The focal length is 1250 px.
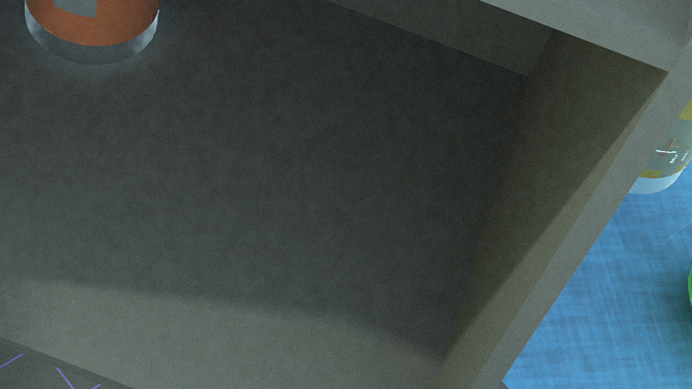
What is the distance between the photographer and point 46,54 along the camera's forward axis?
0.652 m

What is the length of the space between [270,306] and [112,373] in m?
0.081

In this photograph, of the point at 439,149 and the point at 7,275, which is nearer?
the point at 7,275

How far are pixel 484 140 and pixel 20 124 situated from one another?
24.3 cm

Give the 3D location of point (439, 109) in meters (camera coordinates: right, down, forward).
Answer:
(0.051, -0.047, 0.686)

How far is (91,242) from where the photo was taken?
0.592m

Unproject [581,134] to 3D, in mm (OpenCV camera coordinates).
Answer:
(81, -21, 434)

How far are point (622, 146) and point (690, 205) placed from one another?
364 millimetres

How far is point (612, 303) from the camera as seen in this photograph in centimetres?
64.5

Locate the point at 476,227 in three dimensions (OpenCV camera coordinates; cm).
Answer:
(6.7, 1.7, 64.4)

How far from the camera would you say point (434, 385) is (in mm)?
586

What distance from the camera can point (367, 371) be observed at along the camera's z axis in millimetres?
583

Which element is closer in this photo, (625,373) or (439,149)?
(625,373)

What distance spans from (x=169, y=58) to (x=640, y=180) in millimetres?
262

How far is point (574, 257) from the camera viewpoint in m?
0.392

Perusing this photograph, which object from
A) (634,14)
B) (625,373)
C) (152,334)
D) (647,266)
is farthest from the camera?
(647,266)

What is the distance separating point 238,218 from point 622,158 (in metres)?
0.296

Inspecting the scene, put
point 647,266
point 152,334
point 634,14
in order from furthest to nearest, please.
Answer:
point 647,266, point 152,334, point 634,14

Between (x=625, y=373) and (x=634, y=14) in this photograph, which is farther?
(x=625, y=373)

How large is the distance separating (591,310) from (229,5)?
25.8cm

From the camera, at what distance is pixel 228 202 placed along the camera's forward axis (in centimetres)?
62.1

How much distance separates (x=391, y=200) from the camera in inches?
25.32

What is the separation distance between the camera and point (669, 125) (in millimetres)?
338
